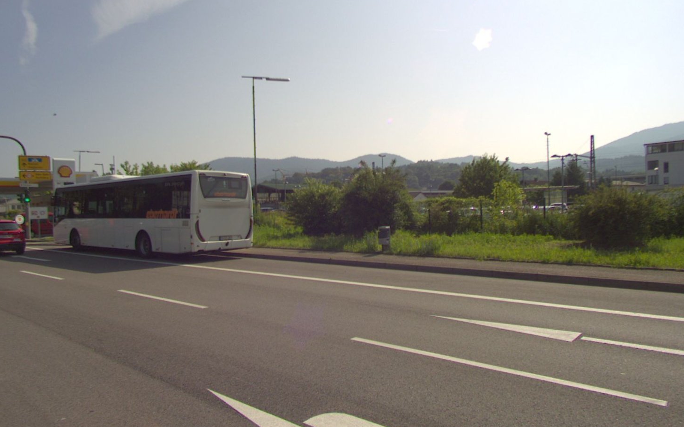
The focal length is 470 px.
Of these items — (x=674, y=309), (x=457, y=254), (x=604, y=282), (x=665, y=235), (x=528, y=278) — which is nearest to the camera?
(x=674, y=309)

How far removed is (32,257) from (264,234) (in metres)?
9.76

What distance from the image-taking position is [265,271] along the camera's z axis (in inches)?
509

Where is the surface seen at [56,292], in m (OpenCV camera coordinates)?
(-5.90, 1.58, 9.41)

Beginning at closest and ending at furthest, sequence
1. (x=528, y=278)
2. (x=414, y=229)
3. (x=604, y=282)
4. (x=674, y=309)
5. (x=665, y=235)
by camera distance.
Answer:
(x=674, y=309)
(x=604, y=282)
(x=528, y=278)
(x=665, y=235)
(x=414, y=229)

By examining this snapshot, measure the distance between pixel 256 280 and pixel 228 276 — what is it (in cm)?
105

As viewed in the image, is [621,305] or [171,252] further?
[171,252]

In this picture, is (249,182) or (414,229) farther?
(414,229)

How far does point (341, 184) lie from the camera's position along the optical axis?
62.1 feet

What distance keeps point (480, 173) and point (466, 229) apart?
20.6m

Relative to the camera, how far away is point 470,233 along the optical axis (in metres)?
19.7

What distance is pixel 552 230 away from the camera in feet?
55.5

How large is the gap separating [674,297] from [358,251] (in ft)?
28.9

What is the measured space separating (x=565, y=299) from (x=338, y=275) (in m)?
5.28

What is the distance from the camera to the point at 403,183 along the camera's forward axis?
1883 cm

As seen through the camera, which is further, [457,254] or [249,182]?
[249,182]

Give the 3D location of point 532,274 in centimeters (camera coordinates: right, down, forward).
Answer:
(425, 133, 1066)

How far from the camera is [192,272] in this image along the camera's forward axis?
41.9ft

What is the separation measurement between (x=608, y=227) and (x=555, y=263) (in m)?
2.50

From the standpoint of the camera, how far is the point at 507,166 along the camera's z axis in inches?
1578

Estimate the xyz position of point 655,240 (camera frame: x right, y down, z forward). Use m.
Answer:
(8.82, 0.74, 13.59)

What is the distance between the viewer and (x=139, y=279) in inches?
444

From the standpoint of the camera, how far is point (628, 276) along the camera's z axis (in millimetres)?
9968
